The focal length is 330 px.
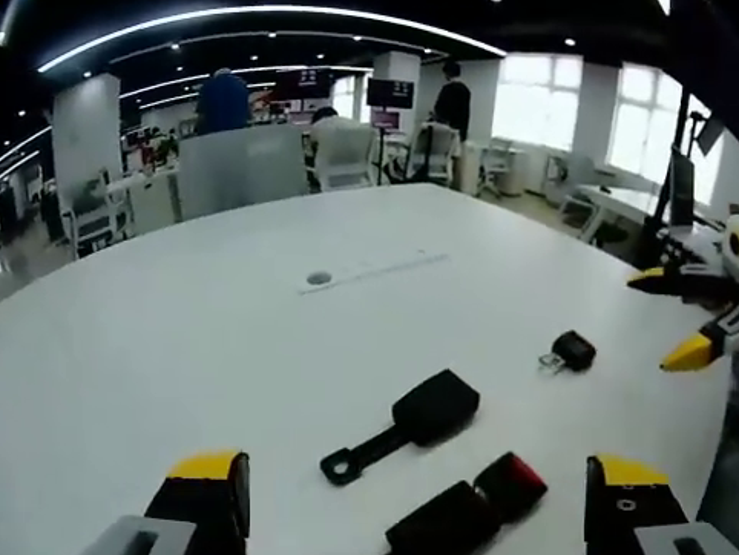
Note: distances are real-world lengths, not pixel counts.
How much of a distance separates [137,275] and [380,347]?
0.534m

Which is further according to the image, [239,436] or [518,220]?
[518,220]

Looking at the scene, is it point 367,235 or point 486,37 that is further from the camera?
point 486,37

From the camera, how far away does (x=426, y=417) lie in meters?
0.258

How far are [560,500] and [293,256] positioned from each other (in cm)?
55.5

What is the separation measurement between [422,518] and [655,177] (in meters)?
4.635

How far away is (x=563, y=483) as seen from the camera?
0.201 m

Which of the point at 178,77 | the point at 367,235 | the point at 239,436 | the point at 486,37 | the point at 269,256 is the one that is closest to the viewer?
the point at 239,436

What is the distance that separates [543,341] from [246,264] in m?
0.512

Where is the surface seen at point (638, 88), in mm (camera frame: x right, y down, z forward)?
(3359, -2631, 2585)

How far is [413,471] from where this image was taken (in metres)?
0.234

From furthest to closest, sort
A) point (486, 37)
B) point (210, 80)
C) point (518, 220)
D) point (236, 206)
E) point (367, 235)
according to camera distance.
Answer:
1. point (486, 37)
2. point (210, 80)
3. point (236, 206)
4. point (518, 220)
5. point (367, 235)

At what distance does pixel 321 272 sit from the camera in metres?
0.544

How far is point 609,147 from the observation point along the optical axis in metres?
3.223

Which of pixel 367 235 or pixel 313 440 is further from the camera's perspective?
pixel 367 235

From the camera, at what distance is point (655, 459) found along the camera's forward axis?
0.193 m

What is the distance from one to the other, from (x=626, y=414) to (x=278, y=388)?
38.8cm

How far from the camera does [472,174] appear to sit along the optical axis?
3.726m

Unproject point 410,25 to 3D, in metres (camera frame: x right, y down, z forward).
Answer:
(0.459, -3.913, 3.865)

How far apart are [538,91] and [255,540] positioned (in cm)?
553.0

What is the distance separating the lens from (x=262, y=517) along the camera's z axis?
0.193 metres

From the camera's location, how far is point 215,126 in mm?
1964

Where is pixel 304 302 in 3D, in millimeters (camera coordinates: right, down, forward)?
(-94, 36, 461)
